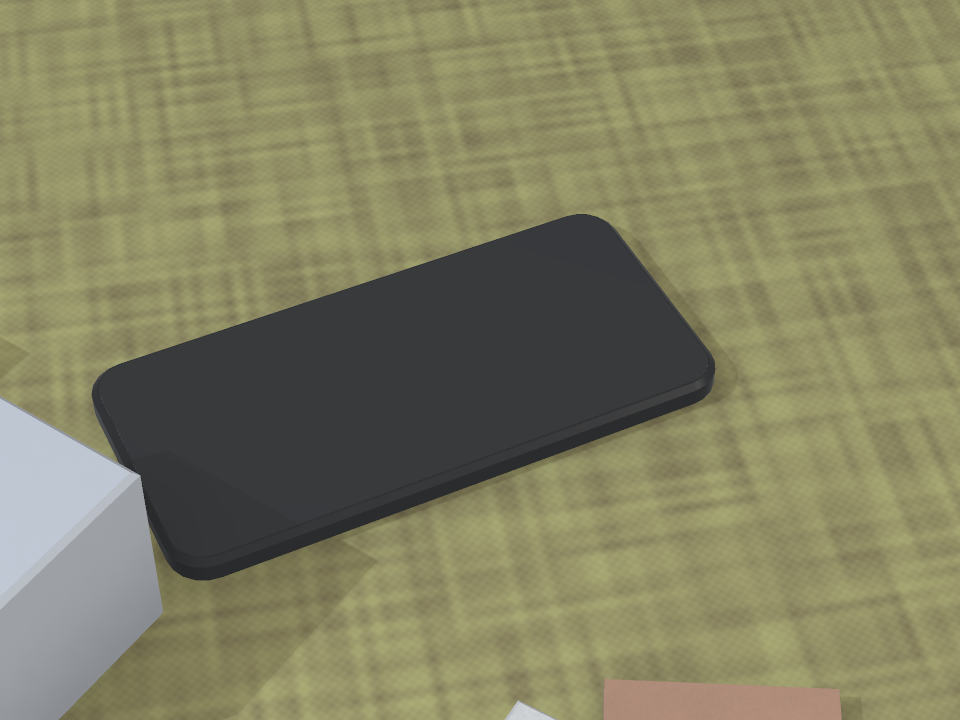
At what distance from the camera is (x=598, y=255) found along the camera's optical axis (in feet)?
1.92

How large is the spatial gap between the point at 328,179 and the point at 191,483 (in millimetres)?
124

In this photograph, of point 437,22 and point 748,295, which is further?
point 437,22

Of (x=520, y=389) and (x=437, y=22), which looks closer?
(x=520, y=389)

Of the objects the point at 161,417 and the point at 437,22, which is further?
the point at 437,22

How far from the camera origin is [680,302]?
0.58m

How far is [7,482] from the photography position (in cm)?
47.1

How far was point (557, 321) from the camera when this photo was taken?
22.39 inches

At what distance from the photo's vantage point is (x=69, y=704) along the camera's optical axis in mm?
491

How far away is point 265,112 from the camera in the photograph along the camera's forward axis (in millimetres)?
639

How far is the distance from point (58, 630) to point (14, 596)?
2.4 cm

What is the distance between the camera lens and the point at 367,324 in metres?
0.57

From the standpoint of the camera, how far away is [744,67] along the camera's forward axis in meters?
0.66

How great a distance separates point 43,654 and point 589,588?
0.13 meters

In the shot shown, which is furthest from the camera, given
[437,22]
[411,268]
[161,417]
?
[437,22]

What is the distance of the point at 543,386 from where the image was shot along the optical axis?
553 mm

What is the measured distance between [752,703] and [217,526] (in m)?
0.13

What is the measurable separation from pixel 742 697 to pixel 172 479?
149 millimetres

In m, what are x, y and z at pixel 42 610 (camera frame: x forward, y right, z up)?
(0.464, -0.094, -0.054)

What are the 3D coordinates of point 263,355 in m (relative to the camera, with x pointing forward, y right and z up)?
(0.560, -0.056, 0.001)

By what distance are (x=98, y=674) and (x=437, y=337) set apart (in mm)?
129

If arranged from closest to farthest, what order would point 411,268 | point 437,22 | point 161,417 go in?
point 161,417, point 411,268, point 437,22

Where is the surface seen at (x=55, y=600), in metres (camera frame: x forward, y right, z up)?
(0.467, -0.092, -0.052)
